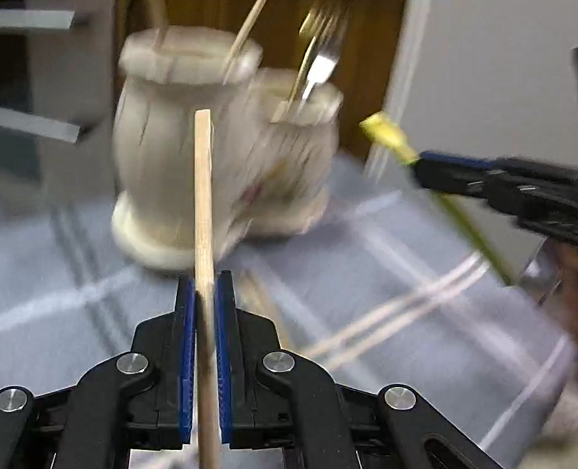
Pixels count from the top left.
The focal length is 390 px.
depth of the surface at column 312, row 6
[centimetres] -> 47.6
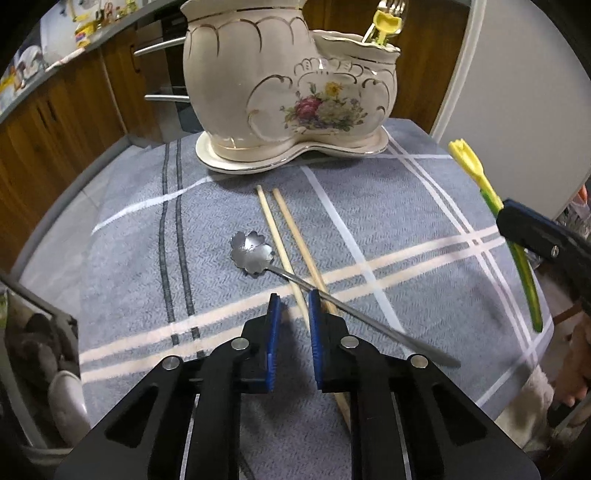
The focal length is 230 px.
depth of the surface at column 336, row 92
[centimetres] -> 13.5
